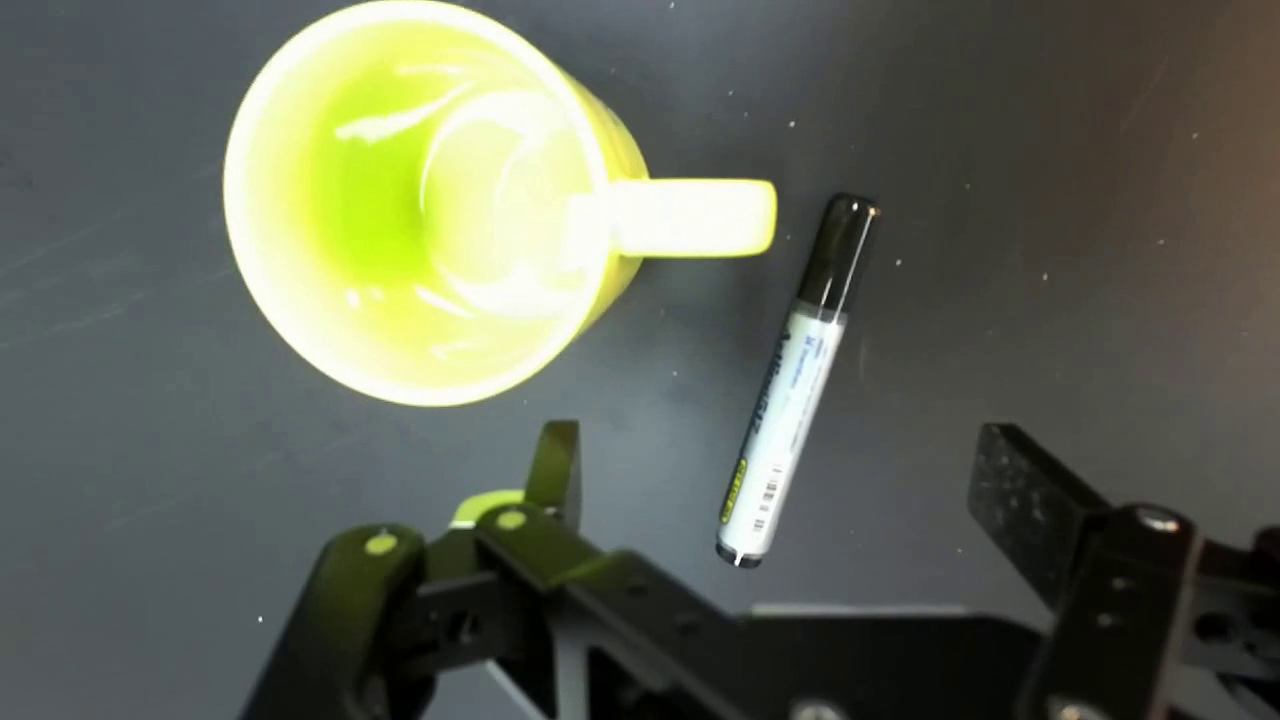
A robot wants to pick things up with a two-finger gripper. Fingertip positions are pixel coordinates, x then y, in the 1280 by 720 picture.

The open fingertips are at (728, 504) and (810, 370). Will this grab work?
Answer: No

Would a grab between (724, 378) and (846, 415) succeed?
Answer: Yes

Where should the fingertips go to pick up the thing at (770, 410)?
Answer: [[733, 366], [847, 399]]

